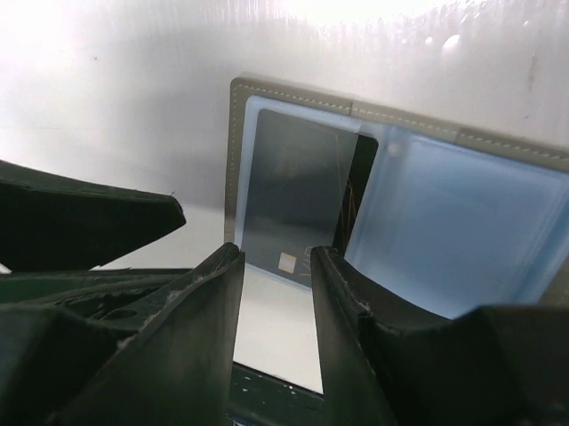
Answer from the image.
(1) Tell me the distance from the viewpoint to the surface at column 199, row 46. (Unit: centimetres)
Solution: 16.4 centimetres.
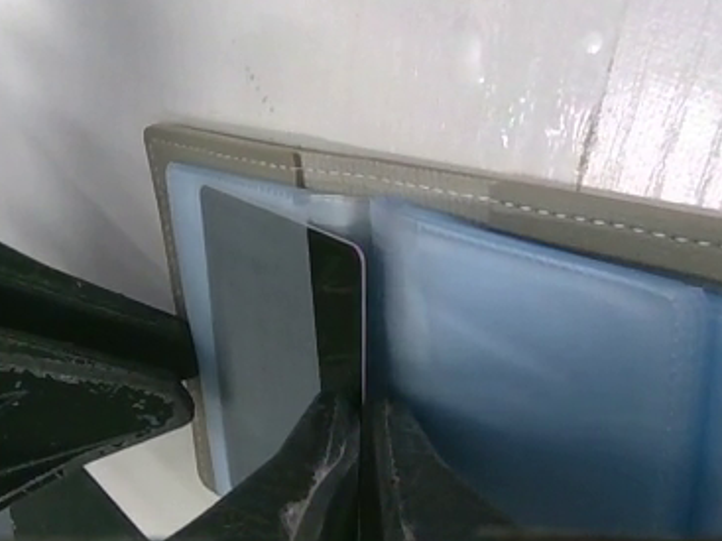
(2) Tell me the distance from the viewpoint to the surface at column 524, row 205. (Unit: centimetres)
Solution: 12.3 centimetres.
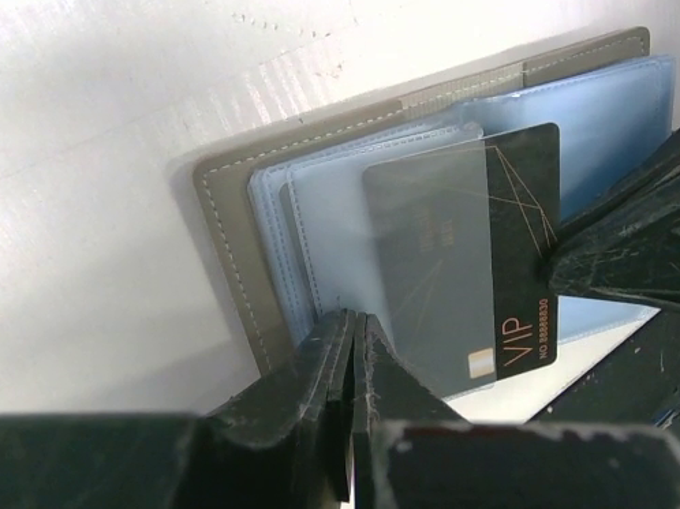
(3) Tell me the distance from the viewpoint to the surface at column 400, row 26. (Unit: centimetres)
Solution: 14.1 centimetres.
